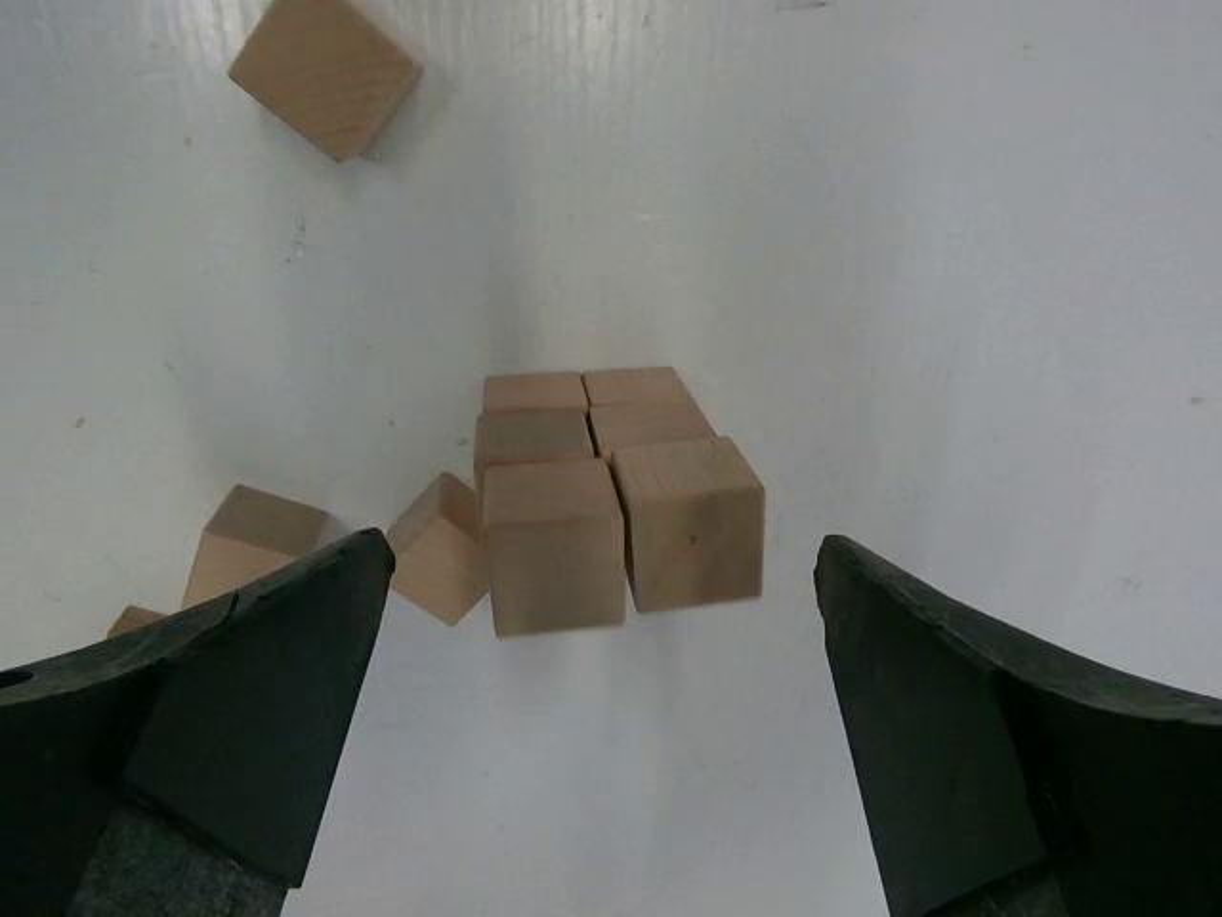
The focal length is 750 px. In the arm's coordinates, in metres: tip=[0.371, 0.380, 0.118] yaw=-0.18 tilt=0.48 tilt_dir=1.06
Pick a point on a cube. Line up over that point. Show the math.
Cube: pixel (694, 495)
Where the gripper would land: (588, 501)
Gap right in the image ≈ 0.022 m
Gap up in the image ≈ 0.003 m
Image right, in the arm's axes = (cos(yaw), sin(yaw)) = (cos(-0.18), sin(-0.18)) = (0.984, -0.179)
Image up, in the arm's axes = (-sin(yaw), cos(yaw)) = (0.179, 0.984)
Move = gap right × image right + gap up × image up = 0.022 × (0.984, -0.179) + 0.003 × (0.179, 0.984) = (0.022, -0.001) m
New position = tip + move = (0.371, 0.380) + (0.022, -0.001) = (0.393, 0.379) m
Distance to move = √(0.022² + (-0.001)²) = 0.022 m
Lined up before the move (within 0.02 m)? 0.022 ≥ 0.02, so no
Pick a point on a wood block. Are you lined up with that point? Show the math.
Wood block: pixel (316, 62)
Where the gripper would land: (588, 501)
Gap right in the image ≈ -0.055 m
Gap up in the image ≈ 0.091 m
Image right, in the arm's axes = (cos(yaw), sin(yaw)) = (cos(-0.18), sin(-0.18)) = (0.984, -0.179)
Image up, in the arm's axes = (-sin(yaw), cos(yaw)) = (0.179, 0.984)
Move = gap right × image right + gap up × image up = -0.055 × (0.984, -0.179) + 0.091 × (0.179, 0.984) = (-0.038, 0.099) m
New position = tip + move = (0.371, 0.380) + (-0.038, 0.099) = (0.333, 0.479) m
Distance to move = √((-0.038)² + 0.099²) = 0.106 m
Lined up (within 0.02 m)? 0.106 ≥ 0.02, so no
